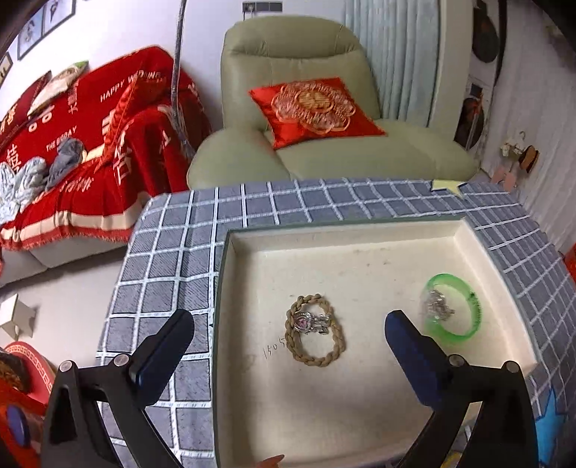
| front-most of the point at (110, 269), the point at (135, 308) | The point at (135, 308). |
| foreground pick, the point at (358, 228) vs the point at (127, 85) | The point at (358, 228). |
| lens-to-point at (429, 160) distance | 62.1 cm. |
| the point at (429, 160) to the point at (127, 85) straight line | 146.2 cm. |
